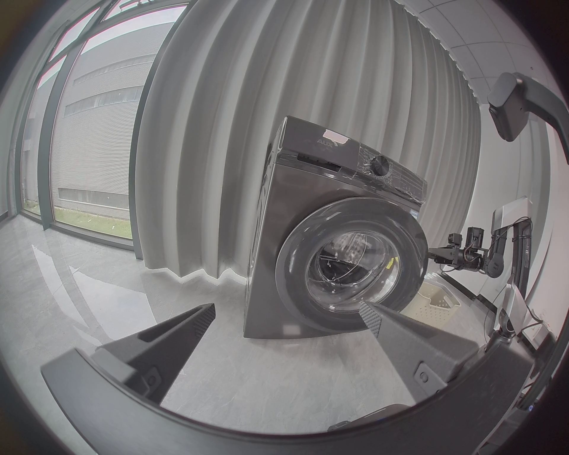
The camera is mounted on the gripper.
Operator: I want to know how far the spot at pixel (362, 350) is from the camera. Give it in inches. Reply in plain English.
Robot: The spot at pixel (362, 350) appears at a camera distance of 24.0 inches.
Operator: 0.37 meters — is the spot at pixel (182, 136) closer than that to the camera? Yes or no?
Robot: no
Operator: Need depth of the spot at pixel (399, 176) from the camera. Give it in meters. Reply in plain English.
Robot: From the viewpoint of this photo, the spot at pixel (399, 176) is 0.414 meters away.
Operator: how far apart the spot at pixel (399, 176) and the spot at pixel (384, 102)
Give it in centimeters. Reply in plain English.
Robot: The Euclidean distance from the spot at pixel (399, 176) to the spot at pixel (384, 102) measures 69.7 centimeters.
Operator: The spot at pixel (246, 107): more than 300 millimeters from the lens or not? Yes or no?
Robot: yes
